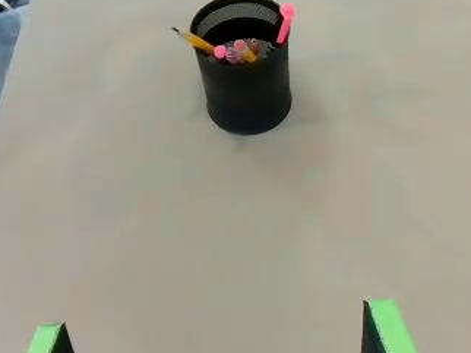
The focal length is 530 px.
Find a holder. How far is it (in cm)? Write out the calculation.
Location: (245, 85)
Endpoints: (201, 73), (286, 55)
Apparent size = √((286 - 201)² + (73 - 55)²) = 87 px
True size ≈ 7.3 cm
Distance = focal length × true size / apparent size = 530 × 7.3 / 87 = 44.5 cm
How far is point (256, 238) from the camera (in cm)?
44.2
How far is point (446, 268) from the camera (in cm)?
40.1
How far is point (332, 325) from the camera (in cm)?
39.6
